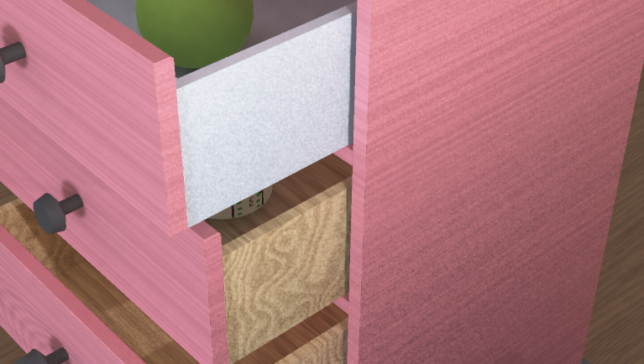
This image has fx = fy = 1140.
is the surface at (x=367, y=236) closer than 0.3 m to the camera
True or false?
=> false
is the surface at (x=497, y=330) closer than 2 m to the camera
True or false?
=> true
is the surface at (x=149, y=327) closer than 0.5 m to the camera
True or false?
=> false
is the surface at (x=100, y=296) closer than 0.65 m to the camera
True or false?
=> false
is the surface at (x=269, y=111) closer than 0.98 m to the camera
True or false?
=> true
